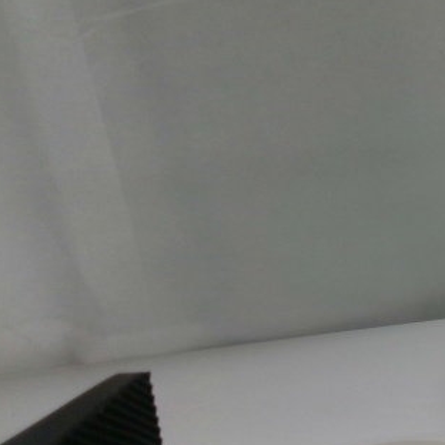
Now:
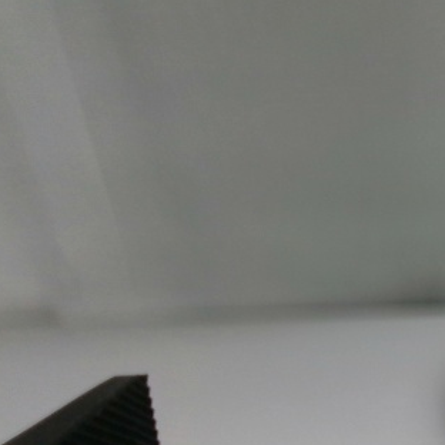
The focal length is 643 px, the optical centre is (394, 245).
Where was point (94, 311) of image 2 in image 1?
[114, 345]
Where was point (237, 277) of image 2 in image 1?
[254, 295]
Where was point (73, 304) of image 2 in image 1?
[93, 338]
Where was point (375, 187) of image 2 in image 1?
[383, 183]
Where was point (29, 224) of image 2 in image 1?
[51, 251]
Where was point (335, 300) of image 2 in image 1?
[355, 315]
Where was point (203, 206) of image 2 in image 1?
[217, 217]
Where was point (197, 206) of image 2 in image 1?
[211, 217]
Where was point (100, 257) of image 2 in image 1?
[119, 282]
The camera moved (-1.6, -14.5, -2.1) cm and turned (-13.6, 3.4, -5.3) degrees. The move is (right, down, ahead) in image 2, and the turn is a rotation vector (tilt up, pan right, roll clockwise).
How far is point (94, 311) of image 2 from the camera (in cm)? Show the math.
Match in image 1: (114, 345)
Lens distortion: small
Corrected for the turn = (114, 345) rotated by (13.6, -3.4, 5.3) degrees = (67, 164)
Parallax in y = 164 - 311 = -147 px
Pixels from centre = 164 - 245 = -81 px
Depth = (focal length * move down - pixels from centre * move ahead) / parallax = (643 * (-14.5) - (-81) * (-2.1)) / (-147) = (-9323.5 - 170.1) / (-147) = -9493.6 / (-147) = 64.6 cm
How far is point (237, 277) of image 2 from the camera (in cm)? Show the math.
Match in image 1: (254, 295)
Lens distortion: small
Corrected for the turn = (254, 295) rotated by (13.6, -3.4, 5.3) degrees = (214, 126)
Parallax in y = 126 - 277 = -151 px
Pixels from centre = 126 - 245 = -119 px
Depth = (focal length * move down - pixels from centre * move ahead) / parallax = (643 * (-14.5) - (-119) * (-2.1)) / (-151) = (-9323.5 - 249.9) / (-151) = -9573.4 / (-151) = 63.4 cm
